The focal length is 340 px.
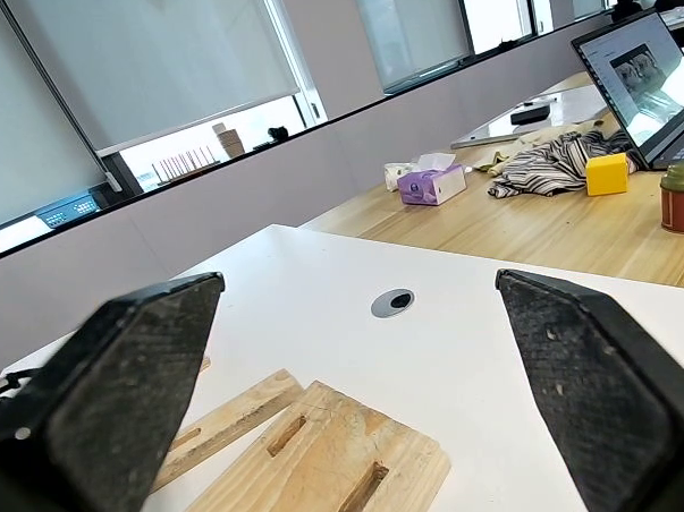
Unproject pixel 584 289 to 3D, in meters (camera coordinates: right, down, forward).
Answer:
(0.050, 0.007, 0.069)

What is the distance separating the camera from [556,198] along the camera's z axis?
0.55 metres

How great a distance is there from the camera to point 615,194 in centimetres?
49.6

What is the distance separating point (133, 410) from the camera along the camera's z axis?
6.3cm

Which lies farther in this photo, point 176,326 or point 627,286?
point 627,286

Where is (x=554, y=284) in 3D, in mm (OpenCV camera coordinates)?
(47, 6, 74)

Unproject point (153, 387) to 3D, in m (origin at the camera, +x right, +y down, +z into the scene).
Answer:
(-0.037, 0.026, 0.069)

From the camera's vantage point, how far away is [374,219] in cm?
83.7

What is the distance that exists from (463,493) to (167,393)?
0.22 meters

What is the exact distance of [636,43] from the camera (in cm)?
60.4

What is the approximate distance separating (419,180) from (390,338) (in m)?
0.46

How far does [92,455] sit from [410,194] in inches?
31.25

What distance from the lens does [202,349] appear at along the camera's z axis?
89mm

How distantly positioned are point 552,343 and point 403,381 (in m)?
0.27

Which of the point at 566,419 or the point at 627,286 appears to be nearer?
the point at 566,419

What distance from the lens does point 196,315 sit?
85 millimetres

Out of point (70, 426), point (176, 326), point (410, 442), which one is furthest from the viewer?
point (410, 442)

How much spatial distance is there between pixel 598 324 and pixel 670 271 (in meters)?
0.39

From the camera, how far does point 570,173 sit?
56.8 centimetres

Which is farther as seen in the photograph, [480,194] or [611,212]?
[480,194]

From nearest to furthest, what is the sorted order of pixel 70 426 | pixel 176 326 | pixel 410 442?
pixel 70 426, pixel 176 326, pixel 410 442

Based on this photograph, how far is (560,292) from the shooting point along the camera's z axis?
69 mm

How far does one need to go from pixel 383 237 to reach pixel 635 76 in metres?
0.51
